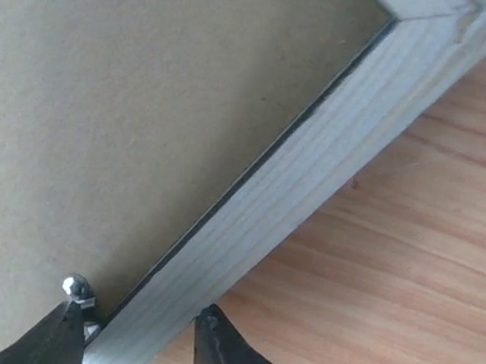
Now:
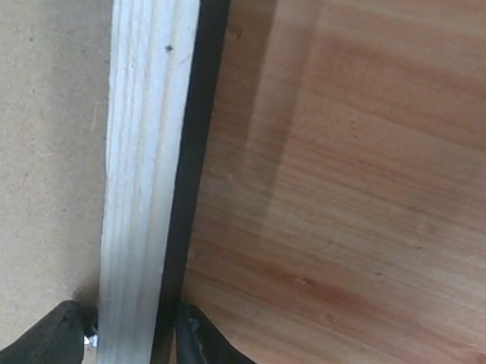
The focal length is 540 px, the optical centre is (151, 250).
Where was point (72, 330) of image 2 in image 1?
on the gripper
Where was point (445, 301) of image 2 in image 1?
out of view
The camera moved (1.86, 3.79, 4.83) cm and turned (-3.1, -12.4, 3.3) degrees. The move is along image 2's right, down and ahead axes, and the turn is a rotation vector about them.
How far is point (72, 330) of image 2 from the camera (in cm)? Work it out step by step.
Same point in image 1: it moves with the camera, so can't triangulate
Depth by eye ~ 12.7 cm
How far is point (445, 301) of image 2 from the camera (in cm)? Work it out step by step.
Same point in image 1: out of view, so can't triangulate
Depth by eye ~ 11.8 cm
